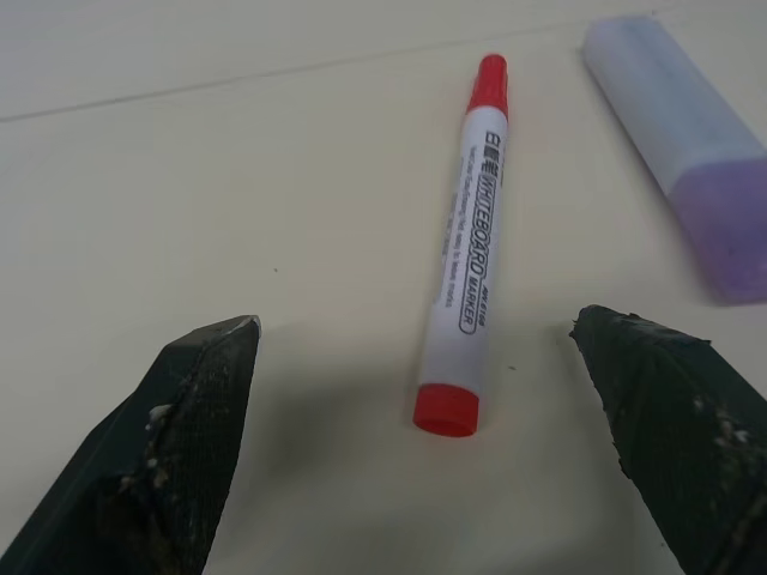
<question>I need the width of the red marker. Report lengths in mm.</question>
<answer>Roughly 14 millimetres.</answer>
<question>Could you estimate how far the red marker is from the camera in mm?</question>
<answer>Roughly 112 millimetres.</answer>
